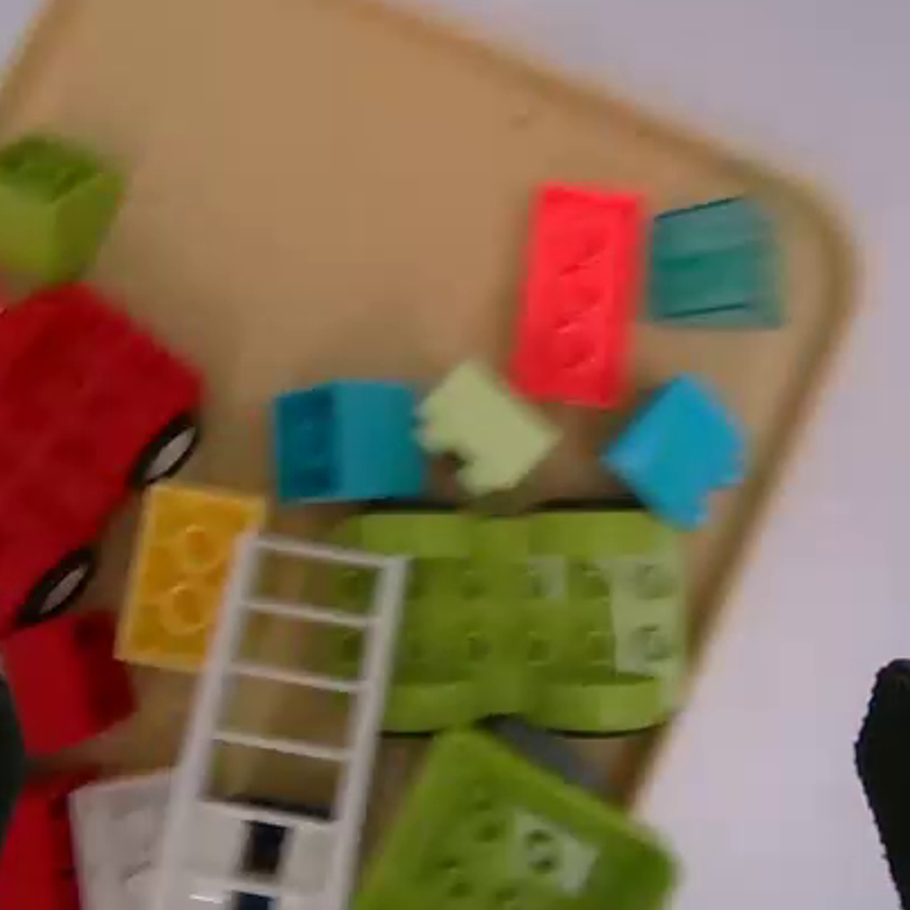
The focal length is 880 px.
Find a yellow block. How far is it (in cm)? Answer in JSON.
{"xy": [165, 614], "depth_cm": 23.5}
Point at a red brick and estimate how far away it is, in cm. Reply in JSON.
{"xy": [580, 295], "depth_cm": 25.2}
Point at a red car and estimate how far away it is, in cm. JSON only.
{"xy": [39, 459], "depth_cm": 24.1}
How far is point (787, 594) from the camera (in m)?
0.256
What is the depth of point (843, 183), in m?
0.270
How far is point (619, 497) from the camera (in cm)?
25.3
